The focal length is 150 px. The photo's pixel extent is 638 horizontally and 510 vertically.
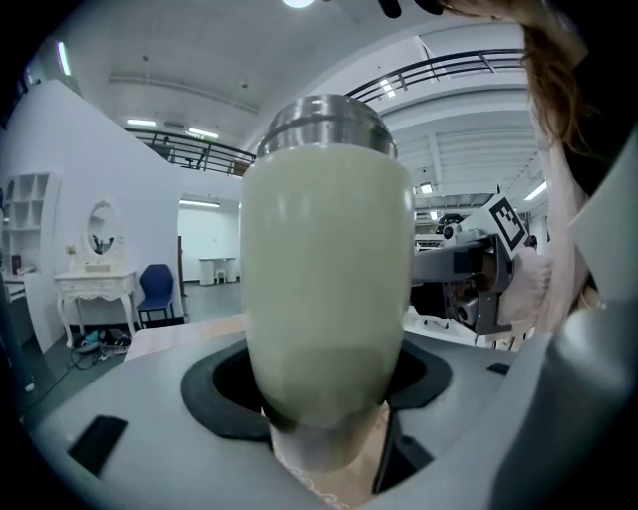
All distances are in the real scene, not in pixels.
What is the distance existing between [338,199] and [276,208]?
0.045 m

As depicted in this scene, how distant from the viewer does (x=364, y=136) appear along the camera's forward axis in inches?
4.39

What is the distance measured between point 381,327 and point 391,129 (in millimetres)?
2086

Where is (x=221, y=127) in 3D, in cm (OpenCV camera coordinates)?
(-389.4, -505.0, 430.2)

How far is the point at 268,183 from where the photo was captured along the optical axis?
102 millimetres

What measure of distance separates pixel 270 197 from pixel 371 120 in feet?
0.415

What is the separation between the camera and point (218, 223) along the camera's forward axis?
396.8 cm

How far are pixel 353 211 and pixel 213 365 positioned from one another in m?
0.191

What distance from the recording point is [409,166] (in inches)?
90.70

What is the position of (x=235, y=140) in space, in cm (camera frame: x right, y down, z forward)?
(-360.9, -490.1, 508.5)

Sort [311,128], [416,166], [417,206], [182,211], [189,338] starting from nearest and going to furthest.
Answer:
1. [311,128]
2. [189,338]
3. [417,206]
4. [416,166]
5. [182,211]

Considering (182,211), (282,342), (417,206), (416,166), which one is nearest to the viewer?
(282,342)

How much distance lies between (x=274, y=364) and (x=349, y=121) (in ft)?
0.738

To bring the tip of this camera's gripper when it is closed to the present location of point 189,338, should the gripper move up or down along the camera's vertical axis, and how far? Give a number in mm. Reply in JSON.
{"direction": "down", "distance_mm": 197}

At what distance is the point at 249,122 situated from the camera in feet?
14.028

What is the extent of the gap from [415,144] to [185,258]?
5570 millimetres

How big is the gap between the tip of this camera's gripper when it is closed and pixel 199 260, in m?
4.557

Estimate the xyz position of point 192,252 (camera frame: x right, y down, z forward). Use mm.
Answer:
(-3500, -44, 3444)

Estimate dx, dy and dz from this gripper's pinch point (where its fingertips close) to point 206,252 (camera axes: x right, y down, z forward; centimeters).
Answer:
(-324.3, -9.9, 362.8)

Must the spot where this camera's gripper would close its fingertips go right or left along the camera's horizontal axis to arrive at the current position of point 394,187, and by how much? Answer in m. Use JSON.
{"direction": "right", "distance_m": 0.053}

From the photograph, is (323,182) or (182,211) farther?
(182,211)

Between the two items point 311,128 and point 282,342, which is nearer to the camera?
point 282,342

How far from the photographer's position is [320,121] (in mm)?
110

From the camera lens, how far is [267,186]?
10.4 cm

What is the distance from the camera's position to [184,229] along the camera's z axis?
325.7 centimetres

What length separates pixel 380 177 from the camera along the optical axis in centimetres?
10.6
